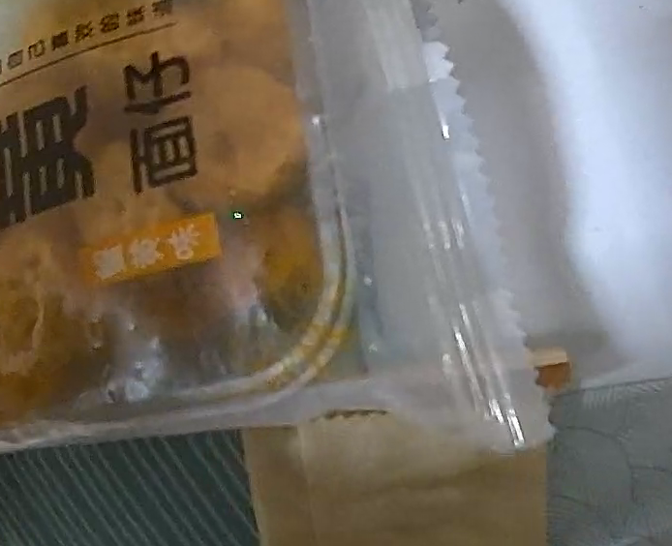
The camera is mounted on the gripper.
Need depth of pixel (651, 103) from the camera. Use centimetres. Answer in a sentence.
Pixel (651, 103) sits 9.4 cm from the camera.

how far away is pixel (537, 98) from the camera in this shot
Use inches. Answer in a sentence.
The depth of pixel (537, 98) is 3.8 in.

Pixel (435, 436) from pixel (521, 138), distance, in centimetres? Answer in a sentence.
Pixel (521, 138) lies at a distance from pixel (435, 436) of about 5.3 cm.

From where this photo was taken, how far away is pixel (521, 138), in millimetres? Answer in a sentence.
Measured from the camera, pixel (521, 138) is 98 mm away.

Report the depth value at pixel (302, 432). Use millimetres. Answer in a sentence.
From where the picture was taken, pixel (302, 432) is about 98 mm away.

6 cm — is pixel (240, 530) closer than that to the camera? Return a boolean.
False

